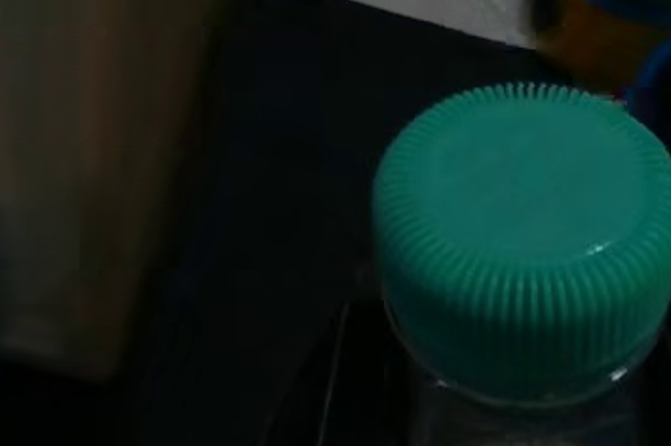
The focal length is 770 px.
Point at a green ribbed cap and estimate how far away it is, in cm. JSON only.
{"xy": [531, 204], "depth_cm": 6.8}
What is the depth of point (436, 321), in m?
0.067
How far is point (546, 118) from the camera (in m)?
0.078
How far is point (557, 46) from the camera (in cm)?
91.2
